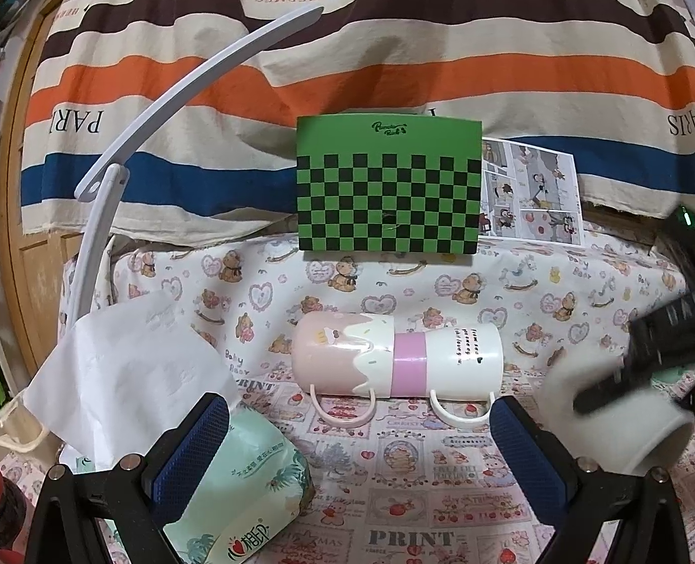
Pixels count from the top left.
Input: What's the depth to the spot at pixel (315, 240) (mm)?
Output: Around 294 mm.
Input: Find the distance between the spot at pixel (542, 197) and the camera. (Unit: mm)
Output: Its depth is about 379 mm.
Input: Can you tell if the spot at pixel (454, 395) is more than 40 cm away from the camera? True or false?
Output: False
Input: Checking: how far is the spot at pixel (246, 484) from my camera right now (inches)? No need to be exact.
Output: Roughly 5 in.
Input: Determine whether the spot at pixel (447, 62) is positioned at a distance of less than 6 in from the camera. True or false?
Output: False
